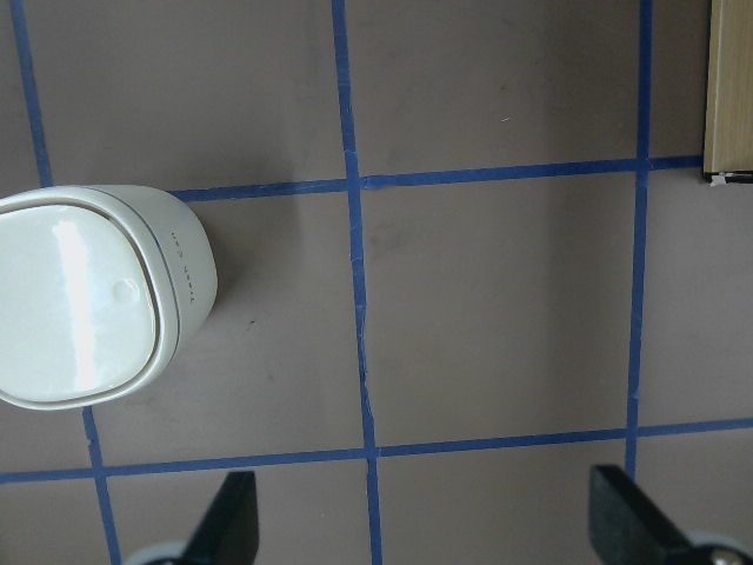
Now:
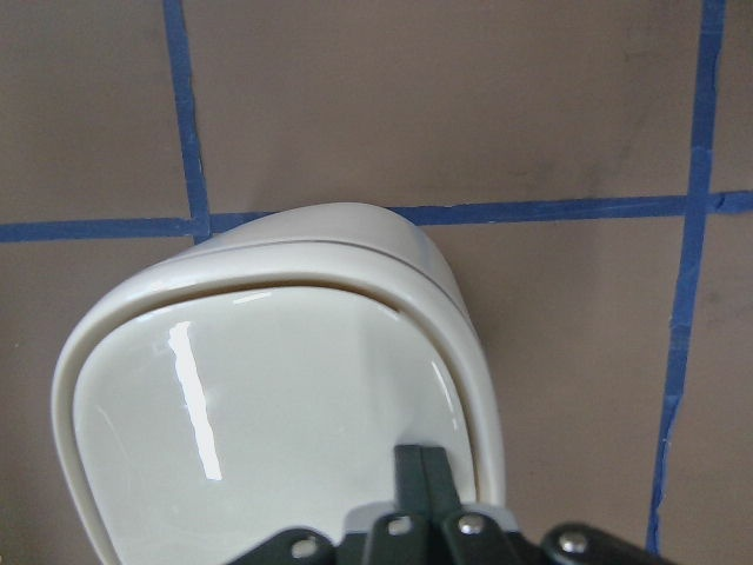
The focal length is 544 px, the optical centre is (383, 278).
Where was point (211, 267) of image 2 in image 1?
[14, 197]
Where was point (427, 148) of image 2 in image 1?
[189, 154]
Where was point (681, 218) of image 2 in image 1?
[346, 192]
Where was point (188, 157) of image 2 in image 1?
[41, 163]
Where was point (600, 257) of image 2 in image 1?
[302, 217]
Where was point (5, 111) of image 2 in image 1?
out of view
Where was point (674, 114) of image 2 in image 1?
[331, 131]
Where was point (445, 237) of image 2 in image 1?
[204, 209]
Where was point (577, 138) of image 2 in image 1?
[277, 146]
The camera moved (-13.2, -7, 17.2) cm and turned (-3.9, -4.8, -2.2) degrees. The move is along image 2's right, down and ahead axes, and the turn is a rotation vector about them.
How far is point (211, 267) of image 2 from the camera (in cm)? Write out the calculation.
Match in image 1: (14, 197)
Lens distortion: small
With the camera's turn undone = (14, 197) rotated by (3.9, 4.8, 2.2) degrees = (77, 151)
Disparity in x = 77 - 211 = -134 px
Pixels from centre = 77 - 383 = -306 px
Depth = (focal length * move right - pixels from centre * move ahead) / disparity = (544 * (-13.2) - (-306) * 17.2) / (-134) = (-7180.8 - (-5263.2)) / (-134) = -1917.6 / (-134) = 14.3 cm
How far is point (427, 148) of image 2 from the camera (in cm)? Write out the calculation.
Match in image 1: (189, 154)
Lens distortion: small
With the camera's turn undone = (189, 154) rotated by (3.9, 4.8, 2.2) degrees = (241, 112)
Disparity in x = 241 - 427 = -186 px
Pixels from centre = 241 - 383 = -142 px
Depth = (focal length * move right - pixels from centre * move ahead) / disparity = (544 * (-13.2) - (-142) * 17.2) / (-186) = (-7180.8 - (-2442.4)) / (-186) = -4738.4 / (-186) = 25.5 cm
